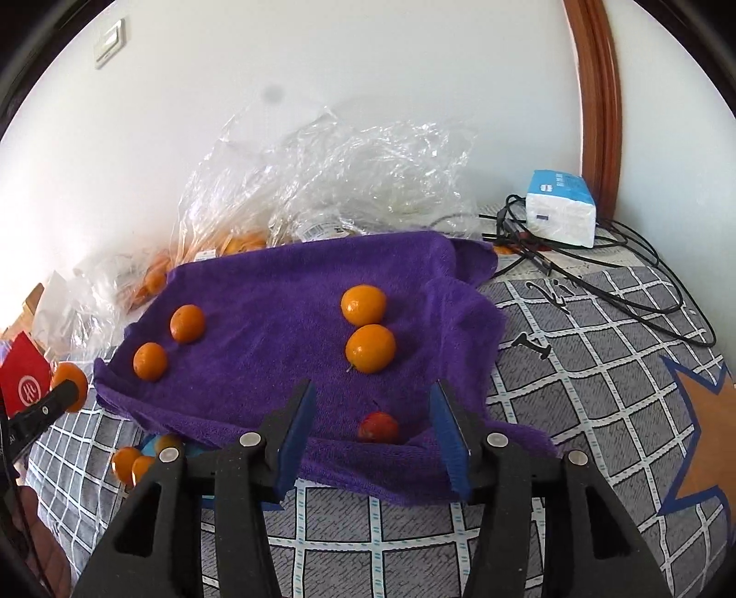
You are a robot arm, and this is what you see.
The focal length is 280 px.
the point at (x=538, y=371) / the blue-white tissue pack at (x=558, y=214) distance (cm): 21
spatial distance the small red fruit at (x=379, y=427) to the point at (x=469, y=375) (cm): 6
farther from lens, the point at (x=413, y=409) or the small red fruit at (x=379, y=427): point at (x=413, y=409)
